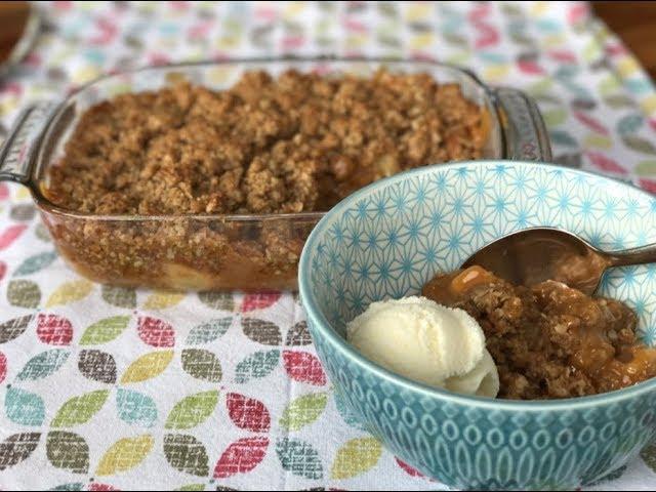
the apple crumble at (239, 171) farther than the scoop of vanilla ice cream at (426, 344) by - 11.8 centimetres
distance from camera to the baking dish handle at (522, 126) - 63.2 centimetres
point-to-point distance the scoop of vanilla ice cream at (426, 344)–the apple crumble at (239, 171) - 16.4 centimetres
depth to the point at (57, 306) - 60.8 centimetres
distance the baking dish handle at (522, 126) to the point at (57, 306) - 25.2 centimetres
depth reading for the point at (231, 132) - 65.3 centimetres
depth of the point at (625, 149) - 72.6 centimetres
